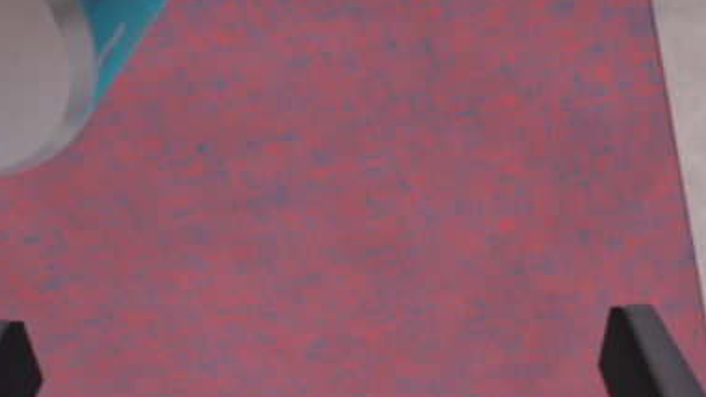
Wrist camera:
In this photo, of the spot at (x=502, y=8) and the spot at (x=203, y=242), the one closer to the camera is the spot at (x=502, y=8).
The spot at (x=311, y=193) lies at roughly thirty-one centimetres from the camera.
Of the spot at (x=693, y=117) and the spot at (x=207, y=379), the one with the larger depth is the spot at (x=693, y=117).
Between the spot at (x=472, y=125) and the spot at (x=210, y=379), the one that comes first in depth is the spot at (x=472, y=125).
